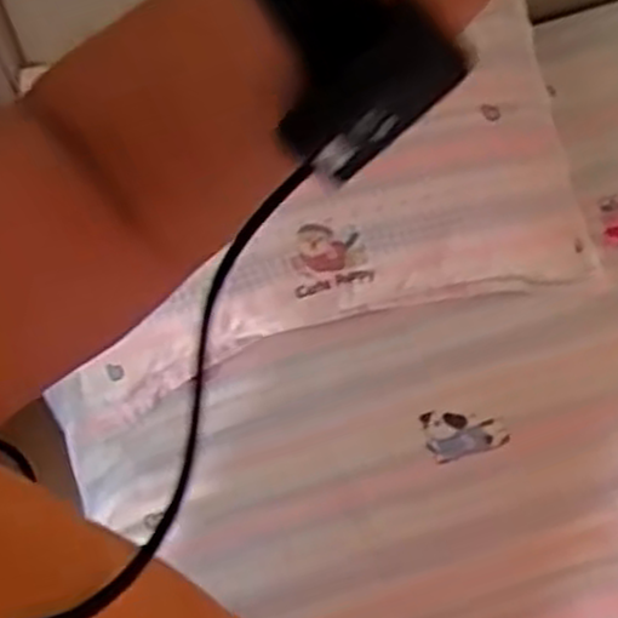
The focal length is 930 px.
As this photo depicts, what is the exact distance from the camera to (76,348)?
39.8 centimetres

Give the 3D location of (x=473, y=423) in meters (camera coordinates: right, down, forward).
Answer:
(0.193, 0.135, 1.096)

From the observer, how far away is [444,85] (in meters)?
0.316

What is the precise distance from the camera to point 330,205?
1.087m

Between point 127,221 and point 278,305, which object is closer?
point 127,221

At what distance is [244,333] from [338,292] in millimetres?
129

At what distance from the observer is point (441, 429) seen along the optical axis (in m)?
1.093

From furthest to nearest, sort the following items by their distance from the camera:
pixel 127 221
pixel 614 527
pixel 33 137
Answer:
pixel 614 527
pixel 127 221
pixel 33 137

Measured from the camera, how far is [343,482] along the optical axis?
3.523 feet

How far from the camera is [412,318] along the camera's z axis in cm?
115.1

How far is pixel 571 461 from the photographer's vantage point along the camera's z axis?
106.4 cm

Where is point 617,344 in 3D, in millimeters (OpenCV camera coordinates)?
(370, 43, 1129)

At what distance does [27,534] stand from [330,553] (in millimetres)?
794

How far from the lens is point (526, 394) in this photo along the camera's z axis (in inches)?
43.77

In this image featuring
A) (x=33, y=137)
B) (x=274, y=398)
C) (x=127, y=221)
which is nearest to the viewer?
(x=33, y=137)

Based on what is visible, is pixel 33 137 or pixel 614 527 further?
pixel 614 527

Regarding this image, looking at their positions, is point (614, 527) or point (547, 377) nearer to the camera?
point (614, 527)

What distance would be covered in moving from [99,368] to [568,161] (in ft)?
2.130

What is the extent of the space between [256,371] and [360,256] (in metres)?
0.189

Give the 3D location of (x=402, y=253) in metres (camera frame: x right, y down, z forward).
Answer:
(0.113, -0.066, 1.127)

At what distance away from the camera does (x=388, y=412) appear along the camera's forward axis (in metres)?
1.108

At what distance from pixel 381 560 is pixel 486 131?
1.699ft

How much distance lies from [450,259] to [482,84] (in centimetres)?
21.1
